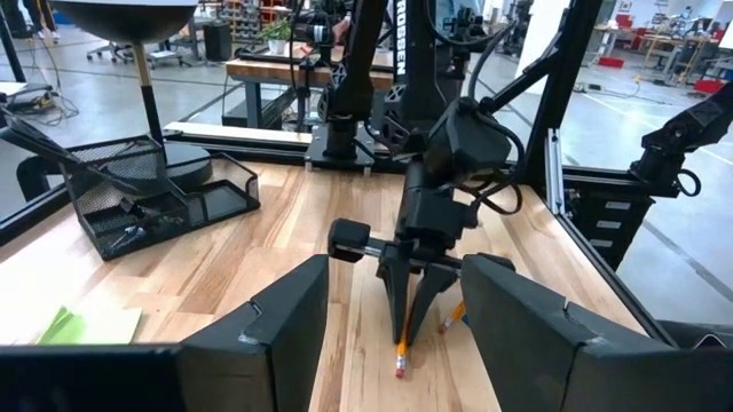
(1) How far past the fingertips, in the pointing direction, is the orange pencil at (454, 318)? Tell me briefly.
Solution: About 8.9 in along the axis.
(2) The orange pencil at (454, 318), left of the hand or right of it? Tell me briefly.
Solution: Right, no doubt.
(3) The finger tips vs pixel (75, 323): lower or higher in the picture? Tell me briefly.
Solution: The finger tips are higher in the picture.
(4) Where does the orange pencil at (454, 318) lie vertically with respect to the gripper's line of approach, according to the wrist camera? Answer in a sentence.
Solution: You need 7.2 in down.
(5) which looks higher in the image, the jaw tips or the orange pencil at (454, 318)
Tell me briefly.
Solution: The jaw tips are higher in the image.
